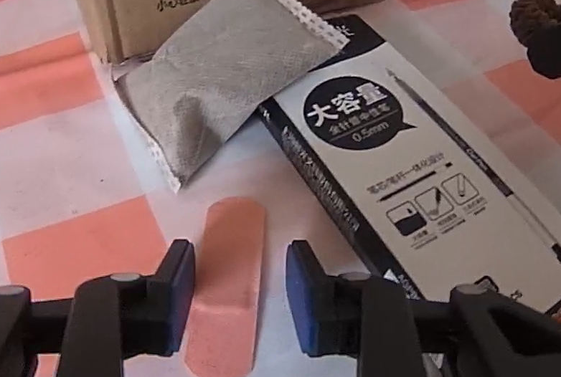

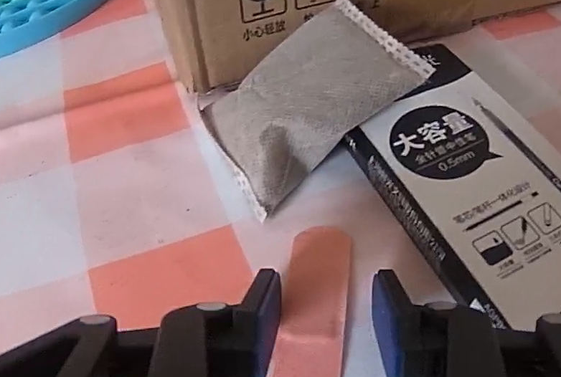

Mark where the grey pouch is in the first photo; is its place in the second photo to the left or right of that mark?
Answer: right
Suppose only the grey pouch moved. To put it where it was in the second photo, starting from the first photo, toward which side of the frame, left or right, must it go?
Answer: right
